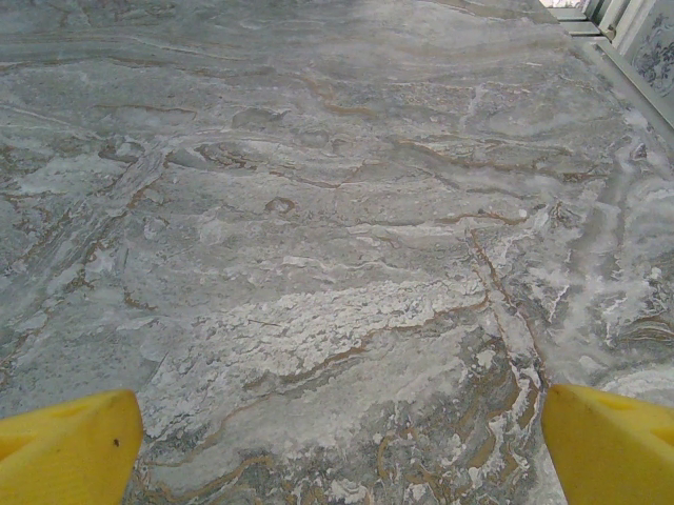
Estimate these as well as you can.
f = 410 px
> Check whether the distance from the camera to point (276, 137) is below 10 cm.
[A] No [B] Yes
A
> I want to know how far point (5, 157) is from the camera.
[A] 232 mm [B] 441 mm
A
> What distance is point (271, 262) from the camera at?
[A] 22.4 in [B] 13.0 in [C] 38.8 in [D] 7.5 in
D
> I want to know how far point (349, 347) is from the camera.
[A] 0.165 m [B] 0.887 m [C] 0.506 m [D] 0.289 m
A
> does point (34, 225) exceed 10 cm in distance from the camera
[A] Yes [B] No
A
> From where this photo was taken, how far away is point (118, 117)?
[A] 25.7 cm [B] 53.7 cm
A
